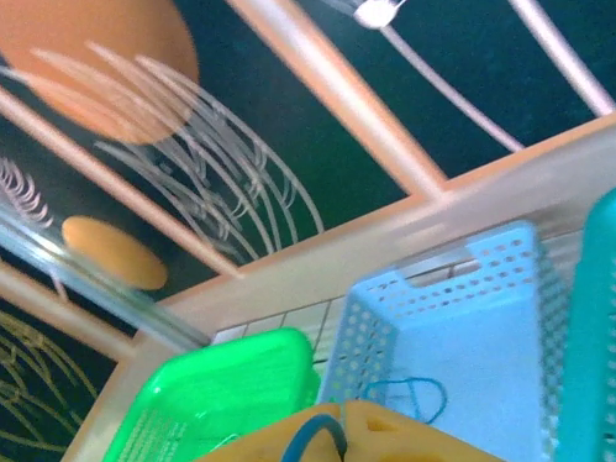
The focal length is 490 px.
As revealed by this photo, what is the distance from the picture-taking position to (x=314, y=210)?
55.3 cm

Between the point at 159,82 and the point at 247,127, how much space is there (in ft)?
0.303

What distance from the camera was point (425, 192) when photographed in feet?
1.570

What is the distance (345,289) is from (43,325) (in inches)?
19.37

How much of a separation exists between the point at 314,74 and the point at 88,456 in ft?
2.281

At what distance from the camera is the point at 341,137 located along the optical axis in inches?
18.14

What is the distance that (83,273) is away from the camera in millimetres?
826

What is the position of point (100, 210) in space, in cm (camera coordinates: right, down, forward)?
(-28.9, -2.8, 69.5)

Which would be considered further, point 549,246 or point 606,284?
point 549,246

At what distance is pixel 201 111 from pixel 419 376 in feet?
1.117

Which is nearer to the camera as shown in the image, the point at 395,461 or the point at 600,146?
the point at 395,461

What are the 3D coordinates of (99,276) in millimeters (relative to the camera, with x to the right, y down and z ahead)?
(-352, 77, 837)

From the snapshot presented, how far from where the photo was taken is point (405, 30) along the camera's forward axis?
0.364 m

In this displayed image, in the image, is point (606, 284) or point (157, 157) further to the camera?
point (157, 157)

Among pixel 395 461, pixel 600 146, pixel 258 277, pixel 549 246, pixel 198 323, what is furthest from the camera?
pixel 198 323

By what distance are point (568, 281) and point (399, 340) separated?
0.187m

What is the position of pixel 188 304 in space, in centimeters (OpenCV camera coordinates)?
(-20.5, 12.7, 84.4)

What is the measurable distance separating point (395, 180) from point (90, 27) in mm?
314

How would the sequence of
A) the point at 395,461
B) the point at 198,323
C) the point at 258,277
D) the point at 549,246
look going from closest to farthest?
the point at 395,461
the point at 549,246
the point at 258,277
the point at 198,323

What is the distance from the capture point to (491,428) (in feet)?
1.269

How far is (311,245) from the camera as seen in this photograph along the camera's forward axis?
23.76 inches

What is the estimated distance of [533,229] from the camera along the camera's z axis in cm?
38.4

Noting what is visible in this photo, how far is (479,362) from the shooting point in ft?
1.430
